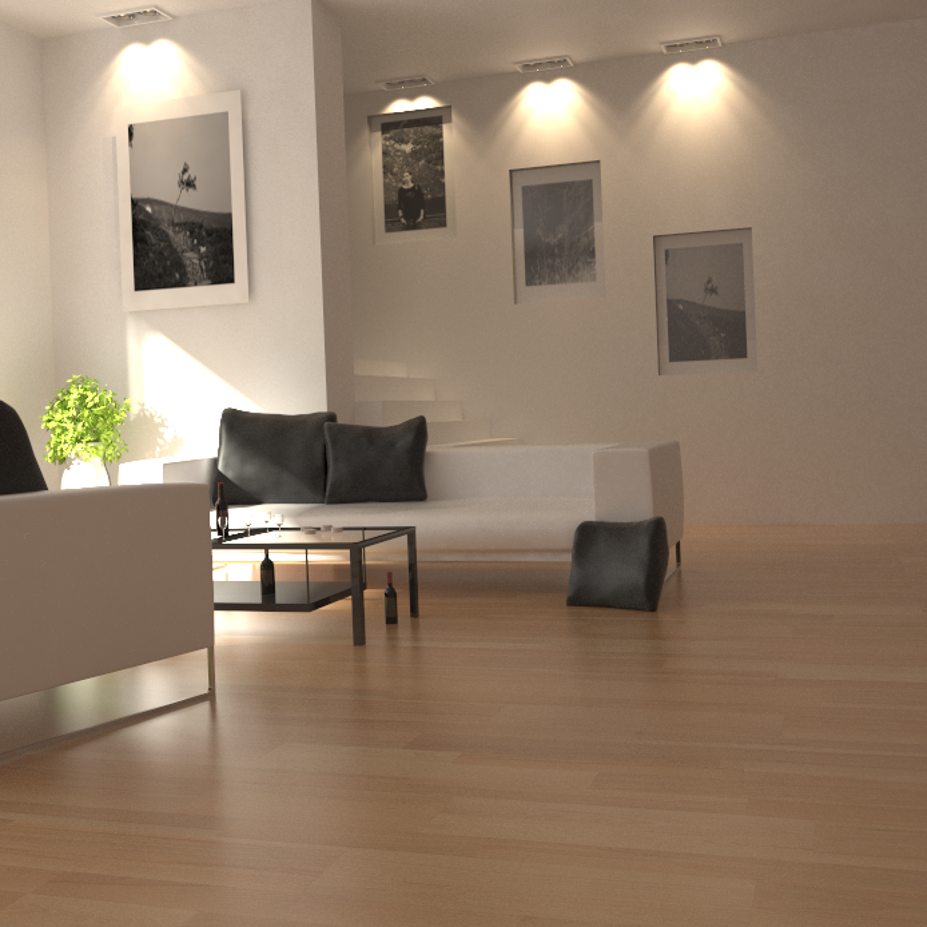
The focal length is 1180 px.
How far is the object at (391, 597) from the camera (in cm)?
542.4
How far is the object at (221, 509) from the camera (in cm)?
549.8
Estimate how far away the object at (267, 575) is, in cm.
538.7
